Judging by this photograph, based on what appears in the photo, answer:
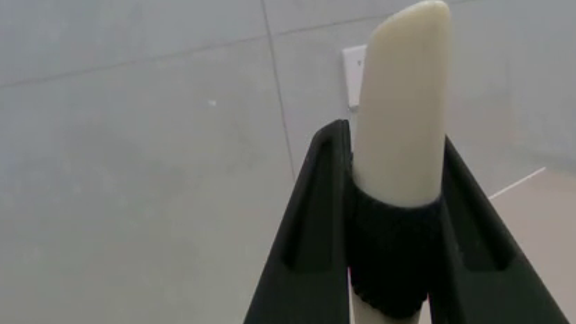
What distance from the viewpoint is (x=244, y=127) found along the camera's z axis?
0.495 metres

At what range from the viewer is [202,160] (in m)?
0.485

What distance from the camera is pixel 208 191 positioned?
499 millimetres

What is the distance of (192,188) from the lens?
491mm

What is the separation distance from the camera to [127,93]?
1.453 ft

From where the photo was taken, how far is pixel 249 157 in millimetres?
508

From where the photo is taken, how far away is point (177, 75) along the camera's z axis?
0.453m

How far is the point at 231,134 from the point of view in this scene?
1.608ft

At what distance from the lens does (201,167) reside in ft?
1.596
